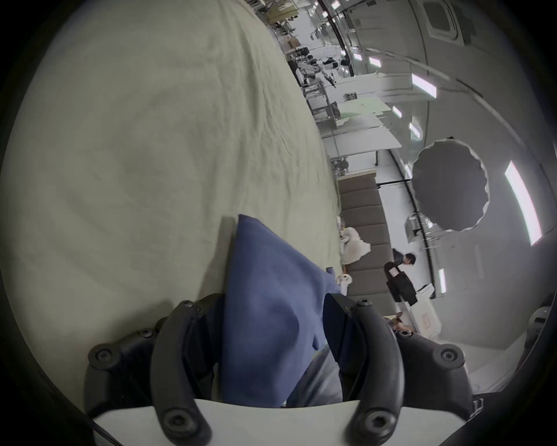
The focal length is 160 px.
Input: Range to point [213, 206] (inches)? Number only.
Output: 4.2
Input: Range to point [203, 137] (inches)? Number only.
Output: 3.9
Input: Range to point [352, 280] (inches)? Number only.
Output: 38.3
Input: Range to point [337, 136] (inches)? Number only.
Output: 122.9
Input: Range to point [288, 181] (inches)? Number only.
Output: 9.9
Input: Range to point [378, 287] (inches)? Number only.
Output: 34.7
